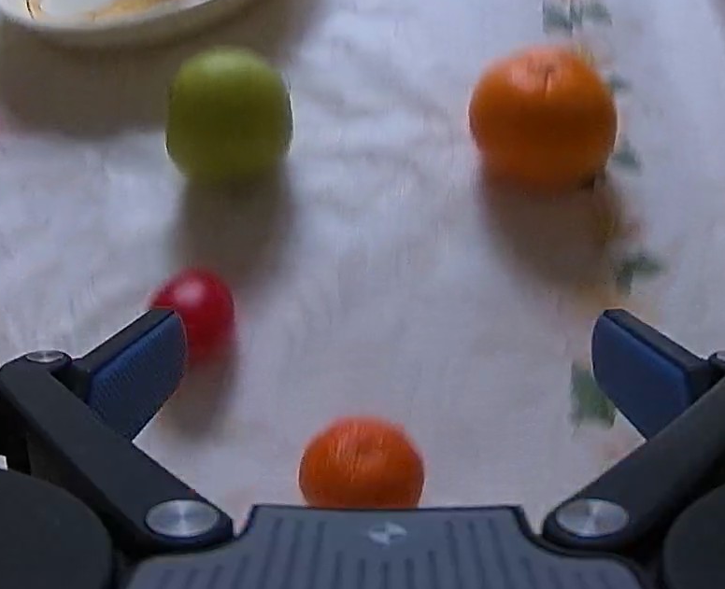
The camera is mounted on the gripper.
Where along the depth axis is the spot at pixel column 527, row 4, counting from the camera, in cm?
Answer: I'd say 32.5 centimetres.
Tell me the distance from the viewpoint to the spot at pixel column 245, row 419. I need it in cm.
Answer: 22.6 centimetres.
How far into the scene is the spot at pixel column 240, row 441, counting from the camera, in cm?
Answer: Depth: 22.3 centimetres.
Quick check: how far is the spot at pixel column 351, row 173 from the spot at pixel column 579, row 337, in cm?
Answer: Around 11.0 centimetres.
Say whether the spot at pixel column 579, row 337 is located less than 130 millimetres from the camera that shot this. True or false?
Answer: False.
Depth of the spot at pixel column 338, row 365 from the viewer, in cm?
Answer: Maybe 23.5 centimetres.
